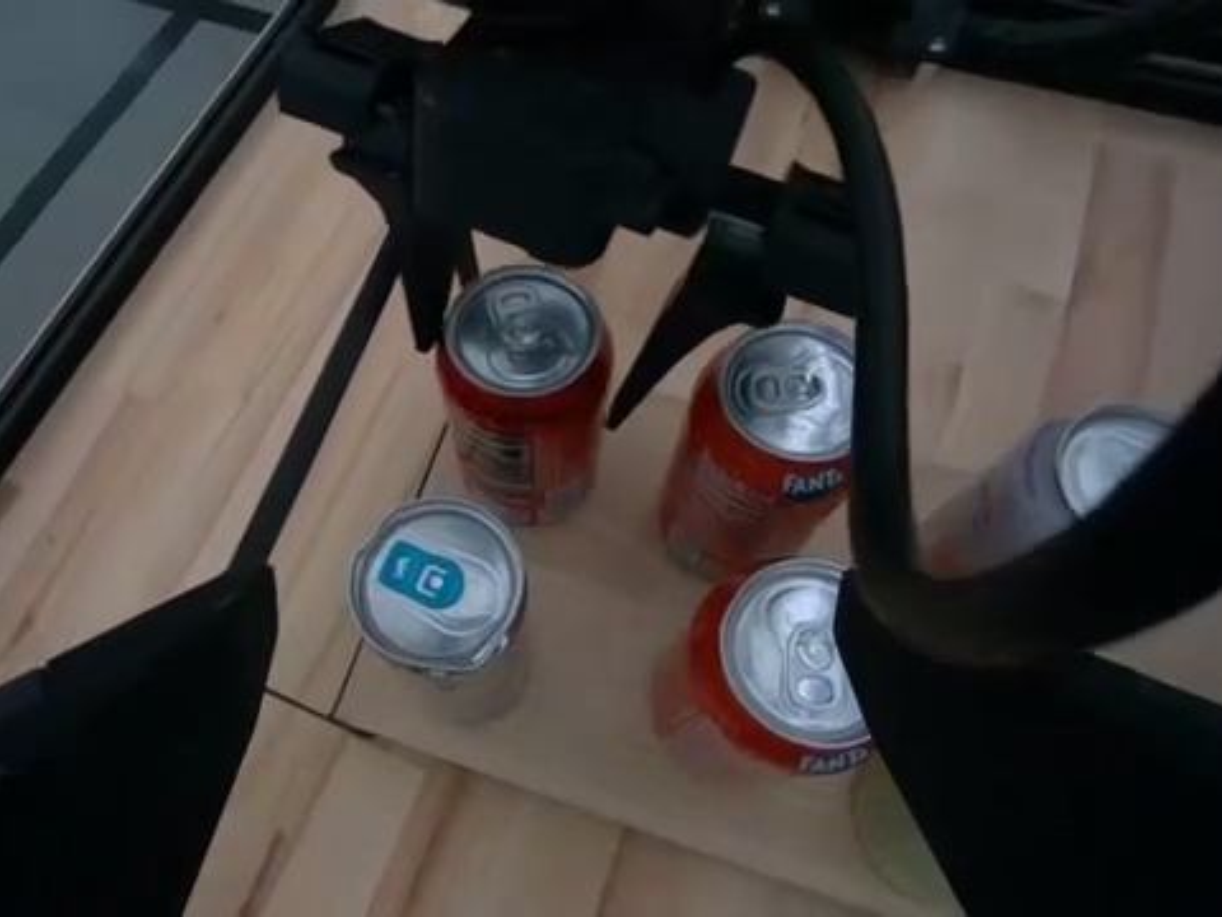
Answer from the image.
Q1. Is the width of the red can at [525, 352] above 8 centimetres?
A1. No

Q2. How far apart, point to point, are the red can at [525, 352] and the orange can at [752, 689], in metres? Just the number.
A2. 0.130

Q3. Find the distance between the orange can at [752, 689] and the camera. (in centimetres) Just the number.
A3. 23.4

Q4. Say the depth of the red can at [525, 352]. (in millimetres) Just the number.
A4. 285

